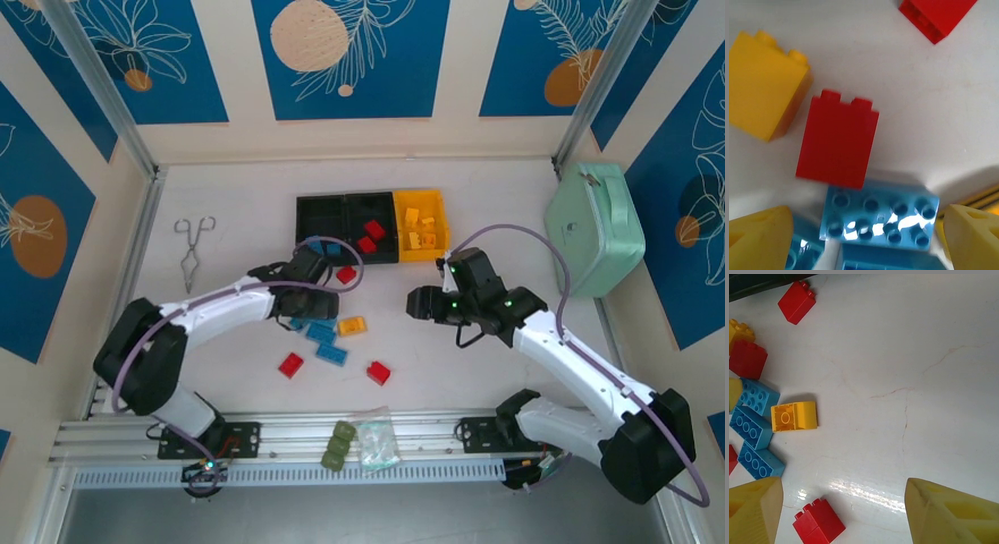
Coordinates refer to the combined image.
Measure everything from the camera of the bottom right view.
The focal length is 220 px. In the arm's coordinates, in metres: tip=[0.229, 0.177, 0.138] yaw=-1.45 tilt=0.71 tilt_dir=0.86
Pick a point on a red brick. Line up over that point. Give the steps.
Red brick: at (820, 525)
Spot straight below the gripper: (912, 449)
Gap right in the picture ≈ -0.084 m
Gap up in the picture ≈ -0.078 m
Picture right, in the arm's axes = (cos(yaw), sin(yaw)) = (cos(-1.45), sin(-1.45)) = (0.121, -0.993)
Picture up, in the arm's axes = (-sin(yaw), cos(yaw)) = (0.993, 0.121)
Move = gap right · picture right + gap up · picture up = -0.084 · (0.121, -0.993) + (-0.078) · (0.993, 0.121) = (-0.088, 0.074) m
New position = tip + move = (0.229, 0.177) + (-0.088, 0.074) = (0.141, 0.251) m
Distance to move = √((-0.088)² + 0.074²) = 0.115 m
Lined up already (within 0.02 m)? 0.115 ≥ 0.02, so no
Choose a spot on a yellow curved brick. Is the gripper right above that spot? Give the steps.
Yellow curved brick: at (794, 417)
Spot straight below the gripper: (912, 449)
Gap right in the picture ≈ -0.121 m
Gap up in the picture ≈ 0.029 m
Picture right, in the arm's axes = (cos(yaw), sin(yaw)) = (cos(-1.45), sin(-1.45)) = (0.121, -0.993)
Picture up, in the arm's axes = (-sin(yaw), cos(yaw)) = (0.993, 0.121)
Move = gap right · picture right + gap up · picture up = -0.121 · (0.121, -0.993) + 0.029 · (0.993, 0.121) = (0.014, 0.124) m
New position = tip + move = (0.229, 0.177) + (0.014, 0.124) = (0.243, 0.301) m
Distance to move = √(0.014² + 0.124²) = 0.125 m
Lined up (within 0.02 m)? 0.125 ≥ 0.02, so no
